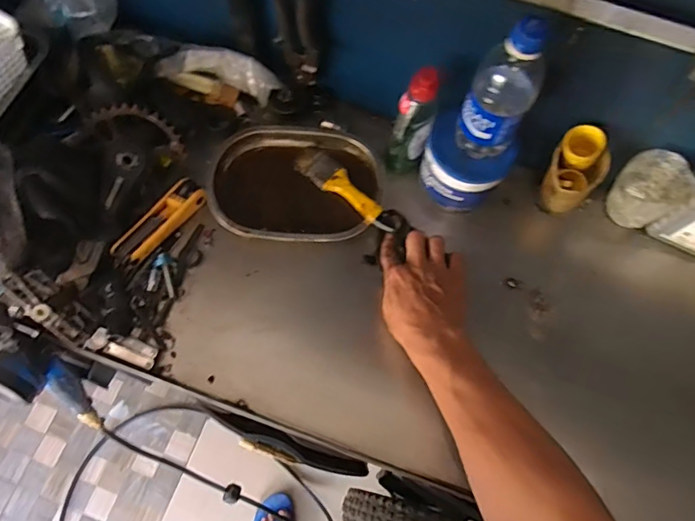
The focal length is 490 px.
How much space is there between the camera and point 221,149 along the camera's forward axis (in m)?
0.637

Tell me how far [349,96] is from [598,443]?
1.791 feet

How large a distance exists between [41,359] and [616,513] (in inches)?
27.42

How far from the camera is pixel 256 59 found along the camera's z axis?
2.040ft

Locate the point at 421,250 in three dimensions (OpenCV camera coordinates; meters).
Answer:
(0.083, -0.011, 0.553)

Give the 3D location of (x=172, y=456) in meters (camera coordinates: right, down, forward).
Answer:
(-0.465, 0.520, 1.306)

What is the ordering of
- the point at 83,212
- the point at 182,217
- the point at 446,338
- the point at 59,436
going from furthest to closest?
the point at 59,436
the point at 182,217
the point at 83,212
the point at 446,338

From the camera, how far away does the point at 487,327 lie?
0.624 meters

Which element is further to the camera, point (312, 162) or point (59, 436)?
point (59, 436)

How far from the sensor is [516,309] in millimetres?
609

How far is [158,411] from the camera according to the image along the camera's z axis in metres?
1.344

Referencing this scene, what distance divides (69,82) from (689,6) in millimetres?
676

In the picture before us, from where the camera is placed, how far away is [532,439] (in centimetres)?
36.8

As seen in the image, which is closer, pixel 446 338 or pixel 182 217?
pixel 446 338

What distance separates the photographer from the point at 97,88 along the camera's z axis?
616 mm

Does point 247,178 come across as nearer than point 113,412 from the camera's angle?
Yes

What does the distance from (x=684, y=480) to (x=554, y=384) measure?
6.54 inches

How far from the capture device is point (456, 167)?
1.855 ft

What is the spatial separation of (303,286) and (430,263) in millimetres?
158

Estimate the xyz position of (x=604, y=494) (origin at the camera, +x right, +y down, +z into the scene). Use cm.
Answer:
(31.0, 28.3, 59.3)

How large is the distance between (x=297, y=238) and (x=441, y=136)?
0.702ft

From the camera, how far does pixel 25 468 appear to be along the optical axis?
4.216ft

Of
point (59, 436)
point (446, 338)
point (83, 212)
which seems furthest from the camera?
point (59, 436)
